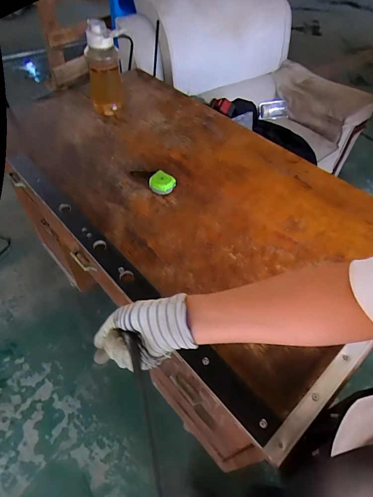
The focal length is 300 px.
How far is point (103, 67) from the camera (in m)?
0.847
